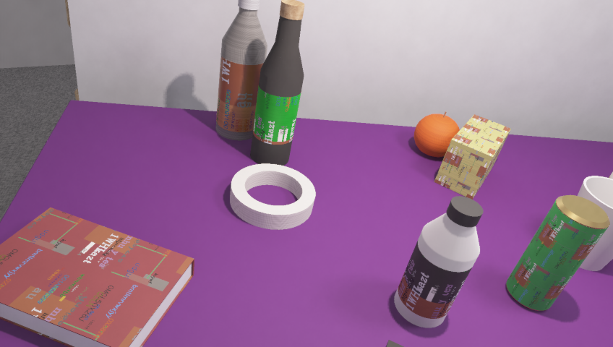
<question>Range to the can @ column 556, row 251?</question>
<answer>approximately 470 millimetres</answer>
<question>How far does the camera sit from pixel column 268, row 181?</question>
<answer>approximately 626 millimetres</answer>
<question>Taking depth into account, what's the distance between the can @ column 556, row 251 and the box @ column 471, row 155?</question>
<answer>approximately 221 millimetres</answer>
